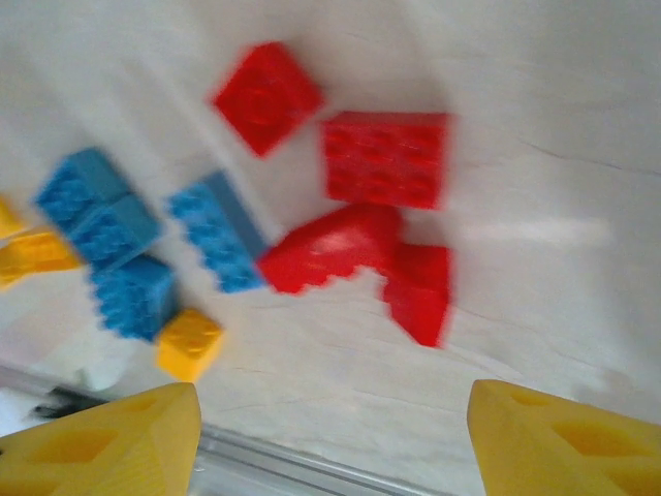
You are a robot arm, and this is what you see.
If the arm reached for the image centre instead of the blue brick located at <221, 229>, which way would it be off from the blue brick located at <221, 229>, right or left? right
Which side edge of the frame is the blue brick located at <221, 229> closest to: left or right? left
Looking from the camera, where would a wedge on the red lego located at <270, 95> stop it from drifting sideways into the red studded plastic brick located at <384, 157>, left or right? right
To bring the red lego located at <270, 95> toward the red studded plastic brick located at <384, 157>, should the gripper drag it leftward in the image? no
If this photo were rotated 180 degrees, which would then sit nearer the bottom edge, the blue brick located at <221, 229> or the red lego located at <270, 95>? the red lego
